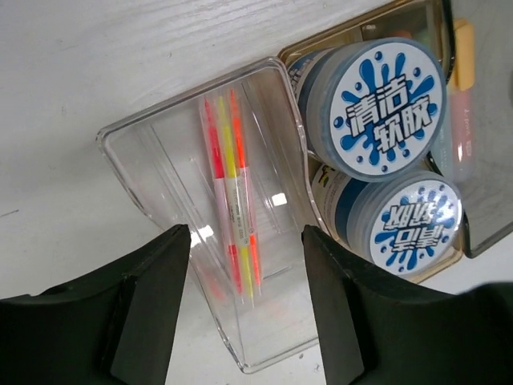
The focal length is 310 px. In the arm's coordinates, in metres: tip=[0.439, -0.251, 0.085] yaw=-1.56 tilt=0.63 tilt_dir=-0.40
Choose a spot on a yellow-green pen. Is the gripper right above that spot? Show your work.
Yellow-green pen: at (234, 182)
Spot straight below the gripper: (222, 192)
Offset right in the image ≈ 0.008 m
Offset up in the image ≈ 0.007 m
Image right, in the arm's axes = (cos(yaw), sin(yaw)) = (cos(-1.56), sin(-1.56)) = (0.011, -1.000)
Image up, in the arm's axes = (-sin(yaw), cos(yaw)) = (1.000, 0.011)
Move = offset right * image right + offset up * image up = 0.008 * (0.011, -1.000) + 0.007 * (1.000, 0.011) = (0.007, -0.008) m
Target = tip + move = (0.439, -0.251) + (0.007, -0.008) = (0.446, -0.259) m
Distance to move = sqrt(0.007^2 + (-0.008)^2) = 0.011 m
Lined up (within 0.02 m)? 0.011 < 0.02, so yes
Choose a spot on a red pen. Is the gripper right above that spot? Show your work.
Red pen: at (209, 122)
Spot straight below the gripper: (222, 192)
Offset right in the image ≈ -0.007 m
Offset up in the image ≈ 0.046 m
Image right, in the arm's axes = (cos(yaw), sin(yaw)) = (cos(-1.56), sin(-1.56)) = (0.011, -1.000)
Image up, in the arm's axes = (-sin(yaw), cos(yaw)) = (1.000, 0.011)
Move = offset right * image right + offset up * image up = -0.007 * (0.011, -1.000) + 0.046 * (1.000, 0.011) = (0.046, 0.008) m
Target = tip + move = (0.439, -0.251) + (0.046, 0.008) = (0.485, -0.243) m
Distance to move = sqrt(0.046^2 + 0.008^2) = 0.047 m
Lined up (within 0.02 m)? 0.047 >= 0.02, so no
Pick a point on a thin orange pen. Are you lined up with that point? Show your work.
Thin orange pen: at (243, 164)
Spot straight below the gripper: (222, 192)
Offset right in the image ≈ 0.013 m
Offset up in the image ≈ 0.019 m
Image right, in the arm's axes = (cos(yaw), sin(yaw)) = (cos(-1.56), sin(-1.56)) = (0.011, -1.000)
Image up, in the arm's axes = (-sin(yaw), cos(yaw)) = (1.000, 0.011)
Move = offset right * image right + offset up * image up = 0.013 * (0.011, -1.000) + 0.019 * (1.000, 0.011) = (0.019, -0.013) m
Target = tip + move = (0.439, -0.251) + (0.019, -0.013) = (0.458, -0.264) m
Distance to move = sqrt(0.019^2 + (-0.013)^2) = 0.023 m
Lined up (within 0.02 m)? 0.023 >= 0.02, so no
